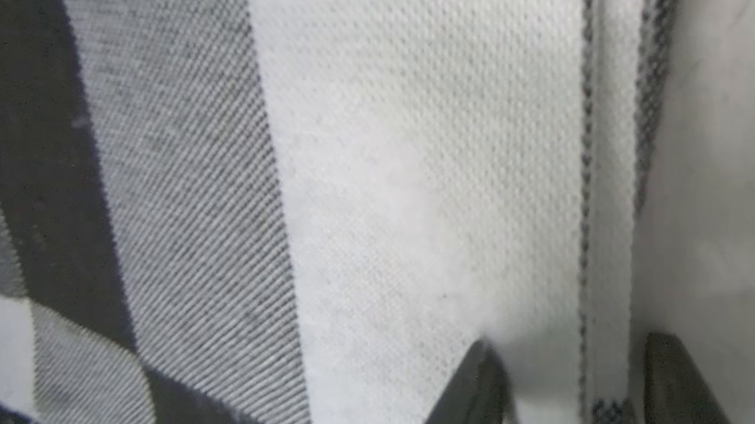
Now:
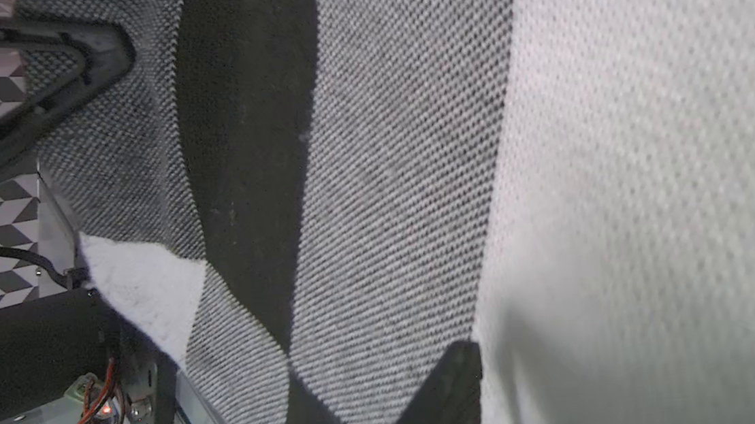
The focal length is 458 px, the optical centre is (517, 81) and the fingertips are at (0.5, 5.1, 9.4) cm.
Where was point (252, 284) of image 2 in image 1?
[82, 300]
